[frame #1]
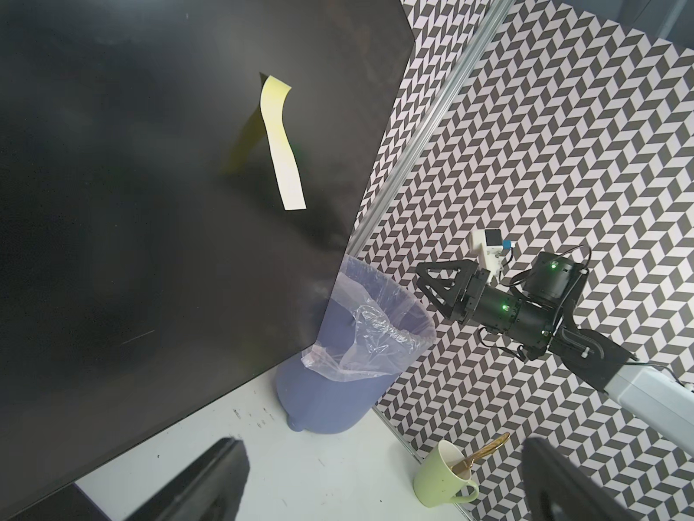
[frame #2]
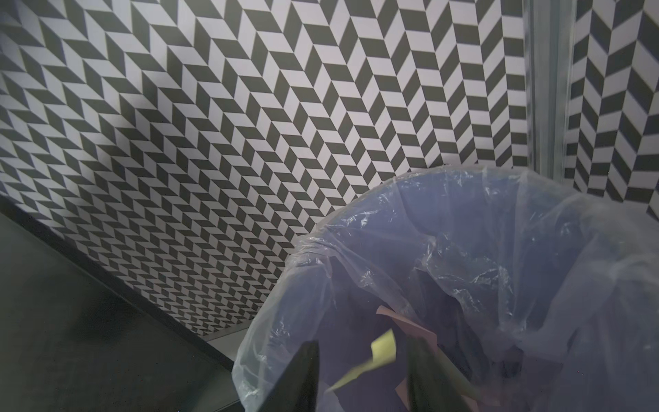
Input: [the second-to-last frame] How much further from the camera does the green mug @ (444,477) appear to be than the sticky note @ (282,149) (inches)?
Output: around 12.6 in
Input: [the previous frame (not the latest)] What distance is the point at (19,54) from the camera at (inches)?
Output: around 4.1 in
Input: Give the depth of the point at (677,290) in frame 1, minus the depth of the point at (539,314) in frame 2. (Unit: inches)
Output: 12.8 in
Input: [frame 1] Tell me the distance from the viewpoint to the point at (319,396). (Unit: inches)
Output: around 19.3 in
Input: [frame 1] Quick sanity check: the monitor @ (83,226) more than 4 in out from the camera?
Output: yes
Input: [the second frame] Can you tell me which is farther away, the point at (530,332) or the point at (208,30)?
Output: the point at (208,30)
